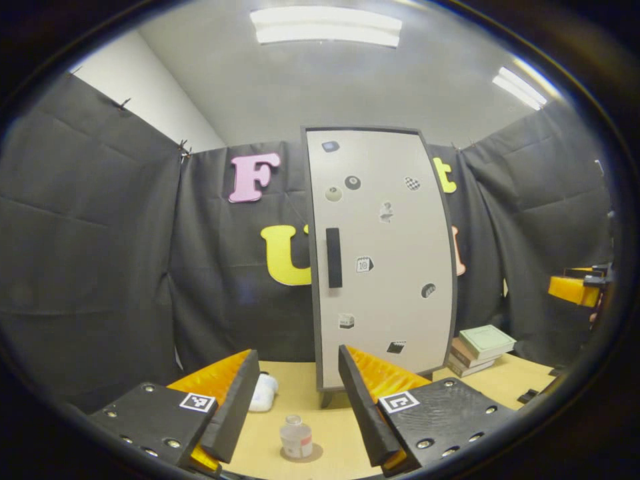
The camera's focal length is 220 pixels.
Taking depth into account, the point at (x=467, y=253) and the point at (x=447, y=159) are 29.4 inches apart.
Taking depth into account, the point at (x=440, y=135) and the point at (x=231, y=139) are 119.6 inches apart.
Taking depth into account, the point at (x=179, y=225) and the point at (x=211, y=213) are 8.3 inches apart.
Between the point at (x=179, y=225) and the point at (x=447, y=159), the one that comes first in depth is the point at (x=179, y=225).
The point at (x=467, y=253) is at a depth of 38.0 inches.
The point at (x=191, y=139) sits 73.0 inches from the camera.
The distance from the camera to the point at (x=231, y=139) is 107.0 inches.
